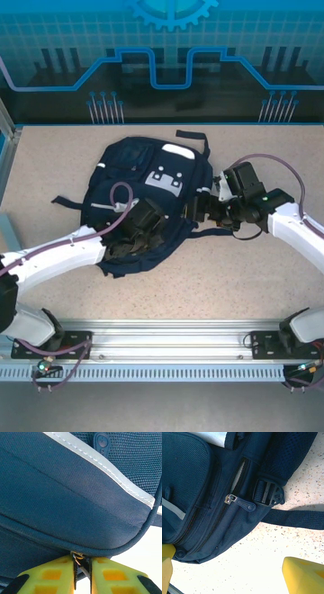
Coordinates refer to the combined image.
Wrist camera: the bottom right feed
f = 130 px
What would it take, sideways and vertically, for the arm to point at the metal slider near (231, 498)? Answer: Aiming the tool tip at the metal slider near (231, 498) without moving forward requires 0.2 inches to the right and 0.7 inches up.
Find the depth of the strap near (298, 519). Answer: The strap near (298, 519) lies at roughly 7.2 inches from the camera.
How close are the fingertips to the buckle near (268, 494), distance-wise? Answer: The distance separating the buckle near (268, 494) from the fingertips is 3.9 inches.
Do we move right or left to line up with the strap near (298, 519)? Answer: Horizontally, the strap near (298, 519) is offset from the gripper to the right.
how far in front of the tool tip is the metal slider near (231, 498), along the approach Answer: To be level with the metal slider near (231, 498), the gripper must still advance 3.3 inches.
